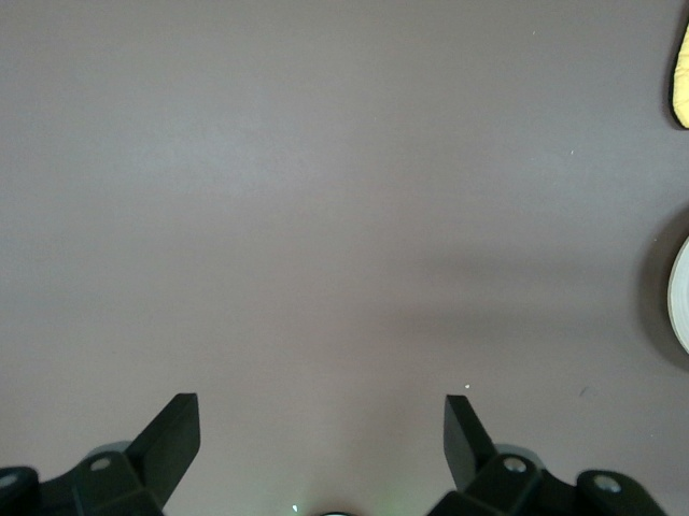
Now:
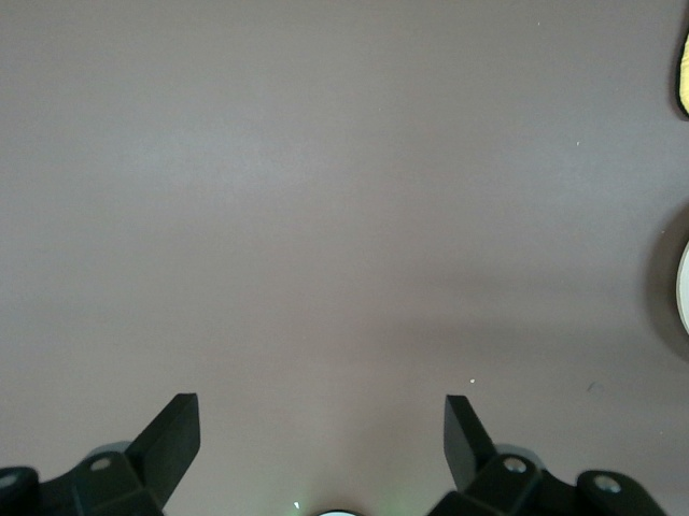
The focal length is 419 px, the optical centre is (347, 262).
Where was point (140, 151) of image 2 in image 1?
[137, 160]
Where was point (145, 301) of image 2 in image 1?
[144, 309]
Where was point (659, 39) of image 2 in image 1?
[653, 48]
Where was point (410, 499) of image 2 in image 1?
[406, 500]
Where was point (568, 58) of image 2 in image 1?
[563, 67]
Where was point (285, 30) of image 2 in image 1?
[281, 39]
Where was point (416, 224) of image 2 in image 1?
[411, 232]
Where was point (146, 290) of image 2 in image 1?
[145, 299]
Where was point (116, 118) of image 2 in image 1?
[112, 128]
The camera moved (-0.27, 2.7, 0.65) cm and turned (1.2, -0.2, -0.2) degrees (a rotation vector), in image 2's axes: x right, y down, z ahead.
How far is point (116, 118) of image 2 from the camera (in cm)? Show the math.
Match in image 1: (112, 128)
Lens distortion: small
With the camera's turn undone = (112, 128) rotated by (-1.2, 0.2, 0.2) degrees = (116, 137)
Shift in y = 137 − 118 = 19 px
Pixels from centre = 137 − 262 = -125 px
Depth = (focal length × move down − pixels from centre × move ahead) ÷ shift = (419 × 2.7 − (-125) × 0.65) ÷ 19 = (1131.3 − (-81.25)) ÷ 19 = 1212.55 ÷ 19 = 63.8 cm
